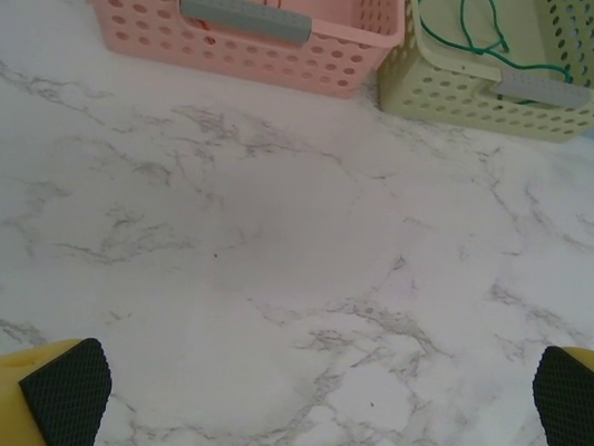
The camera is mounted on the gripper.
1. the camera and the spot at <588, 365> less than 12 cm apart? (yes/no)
yes
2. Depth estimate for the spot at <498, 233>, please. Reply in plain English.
The spot at <498, 233> appears at a camera distance of 35.6 cm.
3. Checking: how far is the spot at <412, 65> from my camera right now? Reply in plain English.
The spot at <412, 65> appears at a camera distance of 30.3 cm.
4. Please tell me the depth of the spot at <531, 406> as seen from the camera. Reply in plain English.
The depth of the spot at <531, 406> is 31.1 cm.
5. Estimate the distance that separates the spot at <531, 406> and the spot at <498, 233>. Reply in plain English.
Straight-line distance, the spot at <531, 406> to the spot at <498, 233>: 13.6 cm.
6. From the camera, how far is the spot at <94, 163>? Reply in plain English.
The camera is separated from the spot at <94, 163> by 30.0 cm.
